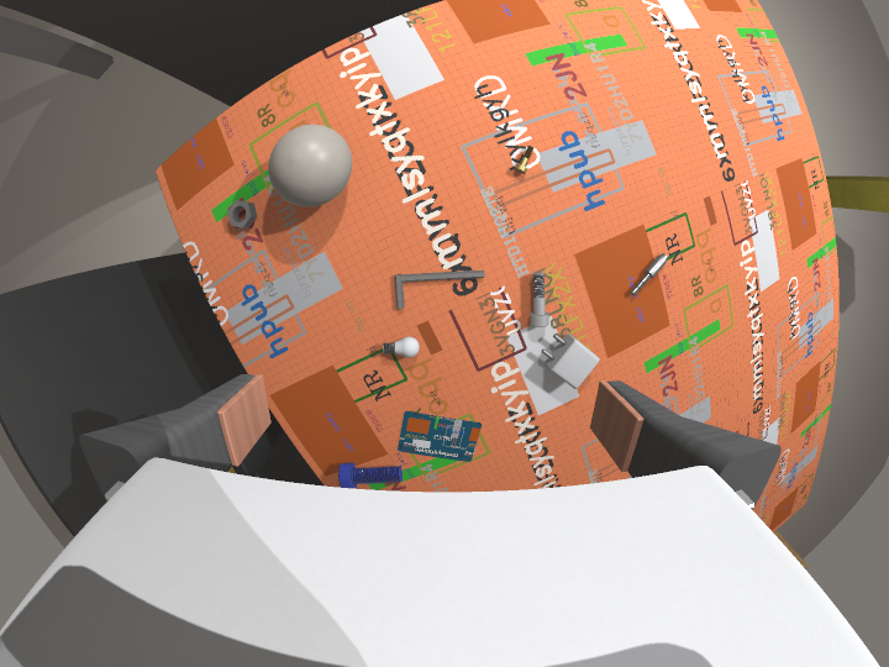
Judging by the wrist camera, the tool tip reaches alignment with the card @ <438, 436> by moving down.
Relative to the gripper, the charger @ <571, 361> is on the right.
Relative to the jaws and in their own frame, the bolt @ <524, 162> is 8.4cm to the right, 11.9cm up and 23.2cm forward.
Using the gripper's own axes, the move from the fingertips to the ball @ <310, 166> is 9.3cm to the left, 10.6cm up and 17.0cm forward.
